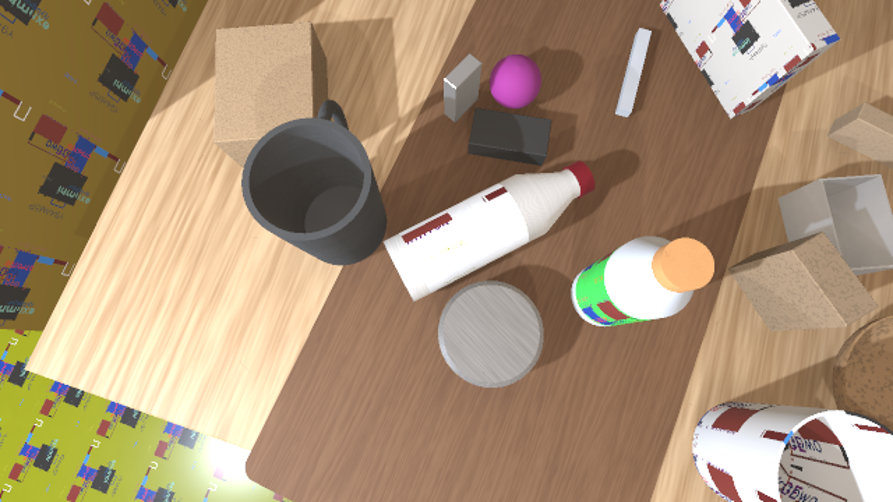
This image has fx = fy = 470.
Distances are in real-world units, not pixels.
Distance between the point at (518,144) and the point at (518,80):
5.5 centimetres
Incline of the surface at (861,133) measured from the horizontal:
90 deg
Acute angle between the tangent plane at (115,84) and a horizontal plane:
90 deg
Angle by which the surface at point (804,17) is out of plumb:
90 deg
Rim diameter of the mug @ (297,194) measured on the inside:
7.8 centimetres
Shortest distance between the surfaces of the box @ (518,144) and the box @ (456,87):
1.1 centimetres
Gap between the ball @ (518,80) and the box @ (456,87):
1.0 centimetres
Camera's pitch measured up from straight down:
12 deg
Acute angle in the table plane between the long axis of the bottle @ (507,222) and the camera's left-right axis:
28 deg
